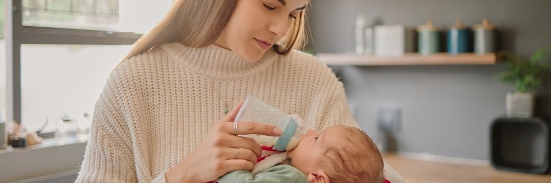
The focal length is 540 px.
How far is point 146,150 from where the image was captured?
1.24 meters

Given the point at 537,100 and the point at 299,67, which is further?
the point at 537,100

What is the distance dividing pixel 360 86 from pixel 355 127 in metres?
2.50

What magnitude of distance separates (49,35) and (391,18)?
6.88 ft

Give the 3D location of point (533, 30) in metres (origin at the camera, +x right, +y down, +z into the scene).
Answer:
(1.49, -0.35, 3.13)

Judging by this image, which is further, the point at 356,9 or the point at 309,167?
the point at 356,9

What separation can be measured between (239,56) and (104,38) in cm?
184

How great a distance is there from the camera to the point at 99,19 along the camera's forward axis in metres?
2.94

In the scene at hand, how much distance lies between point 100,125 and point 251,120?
1.14 feet

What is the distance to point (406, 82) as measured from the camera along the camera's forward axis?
3568 mm

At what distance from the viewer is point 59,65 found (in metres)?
2.79

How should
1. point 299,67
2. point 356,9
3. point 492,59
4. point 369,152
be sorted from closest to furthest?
point 369,152 < point 299,67 < point 492,59 < point 356,9

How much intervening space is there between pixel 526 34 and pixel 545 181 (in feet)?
2.79

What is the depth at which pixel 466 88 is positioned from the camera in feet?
11.1

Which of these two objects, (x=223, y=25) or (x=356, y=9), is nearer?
(x=223, y=25)

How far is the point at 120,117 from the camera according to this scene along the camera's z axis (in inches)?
48.2

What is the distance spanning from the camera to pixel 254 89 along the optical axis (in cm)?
137

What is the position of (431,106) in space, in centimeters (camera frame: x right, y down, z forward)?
(101, 10, 350)

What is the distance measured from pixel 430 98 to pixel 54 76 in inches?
89.0

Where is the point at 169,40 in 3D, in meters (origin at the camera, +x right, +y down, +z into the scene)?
(-0.26, -0.13, 1.34)

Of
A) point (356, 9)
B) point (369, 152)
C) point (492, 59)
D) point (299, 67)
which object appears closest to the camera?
point (369, 152)

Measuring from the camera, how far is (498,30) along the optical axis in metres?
3.21

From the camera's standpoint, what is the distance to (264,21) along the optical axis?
1.19m
